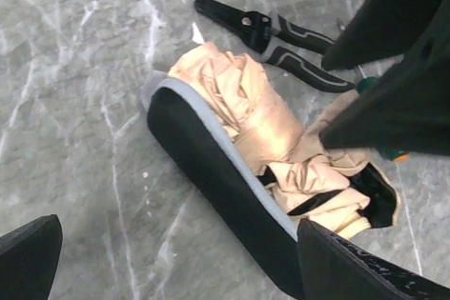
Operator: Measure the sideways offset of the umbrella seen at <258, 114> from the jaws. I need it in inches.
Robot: Right 2.0 inches
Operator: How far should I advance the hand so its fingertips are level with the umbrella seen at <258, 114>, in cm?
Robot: 13.7 centimetres
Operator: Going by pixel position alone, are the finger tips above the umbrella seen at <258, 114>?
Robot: No
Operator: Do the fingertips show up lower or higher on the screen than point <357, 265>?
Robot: Higher
